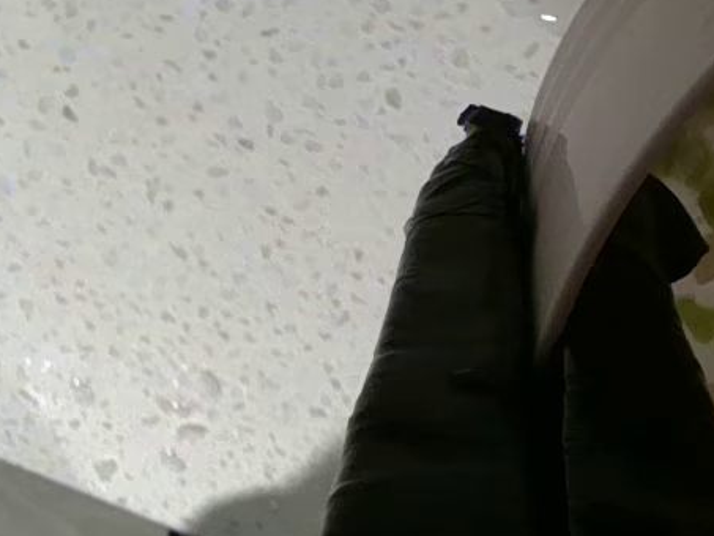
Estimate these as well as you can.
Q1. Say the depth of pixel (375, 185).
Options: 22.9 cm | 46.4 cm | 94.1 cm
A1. 22.9 cm

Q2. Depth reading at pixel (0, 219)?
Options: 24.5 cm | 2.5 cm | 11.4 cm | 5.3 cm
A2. 24.5 cm

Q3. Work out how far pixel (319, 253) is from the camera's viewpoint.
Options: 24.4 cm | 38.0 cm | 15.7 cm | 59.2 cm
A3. 24.4 cm

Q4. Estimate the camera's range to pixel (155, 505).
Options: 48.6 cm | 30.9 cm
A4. 30.9 cm

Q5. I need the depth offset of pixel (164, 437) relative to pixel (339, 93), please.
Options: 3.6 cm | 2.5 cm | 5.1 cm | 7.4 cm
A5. 7.4 cm

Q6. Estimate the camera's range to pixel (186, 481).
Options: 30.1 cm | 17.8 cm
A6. 30.1 cm

